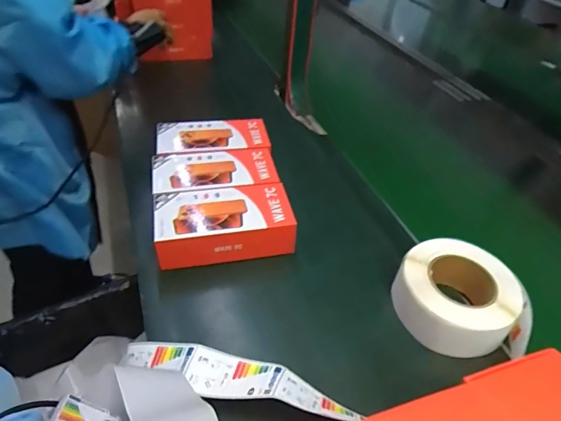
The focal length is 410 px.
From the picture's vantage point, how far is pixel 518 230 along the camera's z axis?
1.54 m

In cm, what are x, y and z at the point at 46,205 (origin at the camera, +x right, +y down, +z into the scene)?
(-42.8, -0.9, 75.5)

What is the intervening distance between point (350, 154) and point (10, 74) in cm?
116.4

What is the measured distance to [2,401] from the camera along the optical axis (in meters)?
0.30

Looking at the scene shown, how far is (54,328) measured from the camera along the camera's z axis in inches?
25.97

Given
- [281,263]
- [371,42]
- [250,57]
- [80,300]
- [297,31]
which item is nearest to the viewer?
[281,263]

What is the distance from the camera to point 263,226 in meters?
0.53

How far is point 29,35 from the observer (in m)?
0.57

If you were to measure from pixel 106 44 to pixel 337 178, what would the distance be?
1.533 ft

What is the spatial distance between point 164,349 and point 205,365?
0.06m

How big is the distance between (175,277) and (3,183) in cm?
38.7

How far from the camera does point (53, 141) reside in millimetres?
727

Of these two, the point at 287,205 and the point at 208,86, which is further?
the point at 208,86

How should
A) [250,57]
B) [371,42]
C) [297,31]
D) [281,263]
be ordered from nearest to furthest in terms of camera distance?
1. [281,263]
2. [297,31]
3. [250,57]
4. [371,42]

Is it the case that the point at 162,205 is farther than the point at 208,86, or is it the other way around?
the point at 208,86

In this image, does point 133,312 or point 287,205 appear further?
point 133,312

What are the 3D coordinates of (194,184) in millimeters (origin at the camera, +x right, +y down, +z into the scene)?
(-123, -36, 589)

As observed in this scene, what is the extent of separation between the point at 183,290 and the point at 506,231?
56.25 inches

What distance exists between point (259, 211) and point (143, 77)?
0.64 m

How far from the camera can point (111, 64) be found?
650mm

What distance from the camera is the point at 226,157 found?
64.1 centimetres

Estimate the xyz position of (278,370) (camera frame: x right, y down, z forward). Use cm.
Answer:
(-0.2, 16.4, 41.3)

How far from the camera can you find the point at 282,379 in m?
0.40
